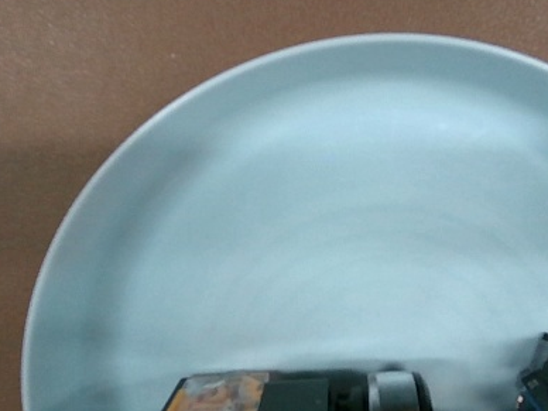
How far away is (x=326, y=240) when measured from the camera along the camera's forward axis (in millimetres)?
146

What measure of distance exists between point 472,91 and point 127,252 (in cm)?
9.7

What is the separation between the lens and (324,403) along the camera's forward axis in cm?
13.0

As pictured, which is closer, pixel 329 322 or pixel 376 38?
pixel 376 38

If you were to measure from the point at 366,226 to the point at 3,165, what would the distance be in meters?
0.098

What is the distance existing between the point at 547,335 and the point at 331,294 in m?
0.061

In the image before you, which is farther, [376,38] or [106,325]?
[106,325]

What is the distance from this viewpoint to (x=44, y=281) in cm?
13.8

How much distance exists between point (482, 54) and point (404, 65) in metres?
0.018

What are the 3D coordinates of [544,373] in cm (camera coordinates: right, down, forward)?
(7.0, 4.4, 13.3)

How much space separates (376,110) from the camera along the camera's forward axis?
0.138m

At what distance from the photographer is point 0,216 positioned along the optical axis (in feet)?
0.516

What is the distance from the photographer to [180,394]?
5.72 inches

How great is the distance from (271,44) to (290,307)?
0.069m

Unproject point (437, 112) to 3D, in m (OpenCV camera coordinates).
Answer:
(0.041, -0.024, 0.136)

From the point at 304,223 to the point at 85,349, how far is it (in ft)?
0.222

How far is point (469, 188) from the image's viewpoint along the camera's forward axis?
13.9 centimetres

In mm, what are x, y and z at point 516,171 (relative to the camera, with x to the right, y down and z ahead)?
(63, -9, 136)

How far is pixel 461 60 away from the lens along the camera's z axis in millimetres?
122

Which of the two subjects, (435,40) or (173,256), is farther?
(173,256)

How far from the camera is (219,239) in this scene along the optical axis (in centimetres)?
14.9
